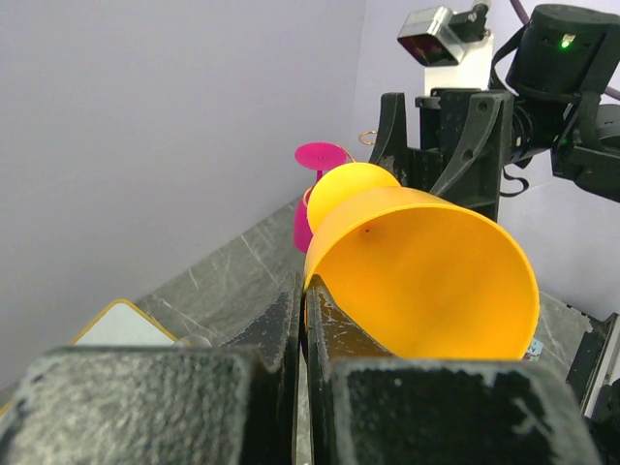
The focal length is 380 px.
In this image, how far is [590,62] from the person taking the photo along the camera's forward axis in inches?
11.33

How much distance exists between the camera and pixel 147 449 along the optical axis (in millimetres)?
29

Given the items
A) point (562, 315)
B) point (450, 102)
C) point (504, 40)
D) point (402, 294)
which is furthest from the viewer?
point (562, 315)

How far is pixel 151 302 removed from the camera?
2.491ft

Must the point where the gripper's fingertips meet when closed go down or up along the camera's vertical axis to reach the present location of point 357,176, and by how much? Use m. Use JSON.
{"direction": "up", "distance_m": 0.061}

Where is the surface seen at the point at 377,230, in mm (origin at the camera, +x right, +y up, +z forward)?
(39, 3, 216)

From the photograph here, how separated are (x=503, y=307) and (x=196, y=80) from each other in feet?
2.00

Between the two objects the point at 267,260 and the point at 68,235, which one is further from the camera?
the point at 267,260

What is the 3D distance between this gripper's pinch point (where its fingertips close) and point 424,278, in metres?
0.07

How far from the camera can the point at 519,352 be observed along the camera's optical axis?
0.14 metres

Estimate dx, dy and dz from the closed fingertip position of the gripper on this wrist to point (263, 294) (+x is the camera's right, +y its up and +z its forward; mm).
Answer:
(-94, -103, 637)

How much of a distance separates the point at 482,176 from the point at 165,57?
497 millimetres

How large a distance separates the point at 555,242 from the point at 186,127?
0.77 metres

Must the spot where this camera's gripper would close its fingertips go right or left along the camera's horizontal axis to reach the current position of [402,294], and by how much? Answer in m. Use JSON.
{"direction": "right", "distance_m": 0.049}

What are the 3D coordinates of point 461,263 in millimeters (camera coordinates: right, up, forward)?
(70, -13, 173)

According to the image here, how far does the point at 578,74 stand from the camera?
0.29 meters

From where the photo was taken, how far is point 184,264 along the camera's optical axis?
818 mm

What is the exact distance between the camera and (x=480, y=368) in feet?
0.11

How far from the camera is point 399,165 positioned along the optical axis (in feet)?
1.11

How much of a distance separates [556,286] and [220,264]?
75.0cm

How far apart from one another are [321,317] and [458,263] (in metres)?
0.10

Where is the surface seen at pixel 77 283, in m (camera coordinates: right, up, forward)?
(-0.393, -0.082, 0.636)

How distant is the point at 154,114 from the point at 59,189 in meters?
0.18

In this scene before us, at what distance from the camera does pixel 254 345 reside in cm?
7.9

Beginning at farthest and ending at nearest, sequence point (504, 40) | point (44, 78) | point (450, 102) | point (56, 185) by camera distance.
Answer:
point (504, 40), point (56, 185), point (44, 78), point (450, 102)

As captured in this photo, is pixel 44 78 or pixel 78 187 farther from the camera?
pixel 78 187

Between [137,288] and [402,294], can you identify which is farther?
[137,288]
